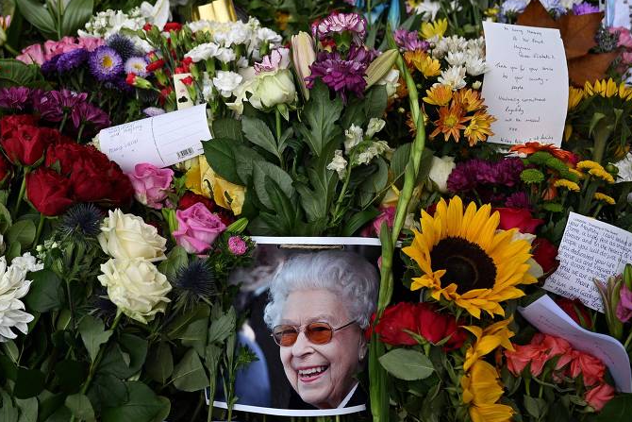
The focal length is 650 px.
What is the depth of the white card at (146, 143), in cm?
96.3
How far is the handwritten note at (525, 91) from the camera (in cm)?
106.2
